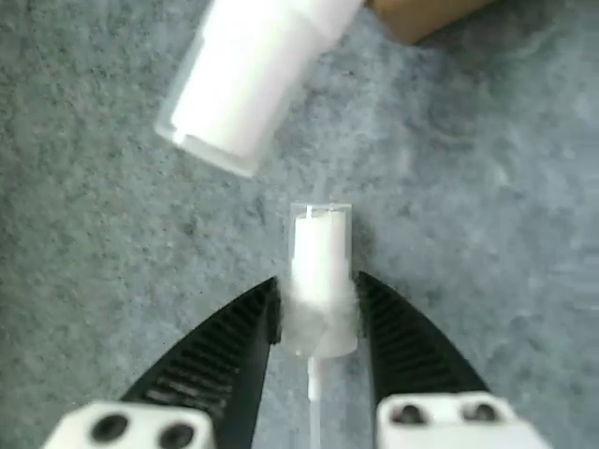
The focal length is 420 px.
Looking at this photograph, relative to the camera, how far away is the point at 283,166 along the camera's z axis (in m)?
0.131

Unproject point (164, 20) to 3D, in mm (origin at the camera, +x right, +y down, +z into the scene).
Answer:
(-43, -66, 136)

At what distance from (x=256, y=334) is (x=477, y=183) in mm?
70

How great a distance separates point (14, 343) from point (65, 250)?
0.066 m

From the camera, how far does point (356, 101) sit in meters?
0.119

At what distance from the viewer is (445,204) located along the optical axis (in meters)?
0.117

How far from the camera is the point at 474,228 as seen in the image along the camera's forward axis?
11.5 centimetres

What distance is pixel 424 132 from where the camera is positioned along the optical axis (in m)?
0.115

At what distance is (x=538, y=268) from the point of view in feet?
0.367

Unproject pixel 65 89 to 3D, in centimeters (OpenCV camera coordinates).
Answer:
(-8.6, -5.0, 15.6)

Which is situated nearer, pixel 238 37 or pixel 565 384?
pixel 238 37

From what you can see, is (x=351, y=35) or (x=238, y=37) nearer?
(x=238, y=37)

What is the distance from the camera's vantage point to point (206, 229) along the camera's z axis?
0.147 m

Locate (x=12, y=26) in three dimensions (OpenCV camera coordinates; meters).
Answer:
(-0.109, -0.075, 0.159)

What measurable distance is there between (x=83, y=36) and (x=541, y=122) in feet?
0.484

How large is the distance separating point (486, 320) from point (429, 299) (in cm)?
1.6

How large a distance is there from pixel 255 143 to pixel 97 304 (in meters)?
0.136

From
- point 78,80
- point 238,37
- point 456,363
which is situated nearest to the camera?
point 238,37

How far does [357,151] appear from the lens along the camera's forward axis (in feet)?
0.401

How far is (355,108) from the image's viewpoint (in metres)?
0.120

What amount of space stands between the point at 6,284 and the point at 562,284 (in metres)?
0.219

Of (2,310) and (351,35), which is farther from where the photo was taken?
(2,310)

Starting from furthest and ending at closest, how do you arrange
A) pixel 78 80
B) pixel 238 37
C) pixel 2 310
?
pixel 2 310, pixel 78 80, pixel 238 37
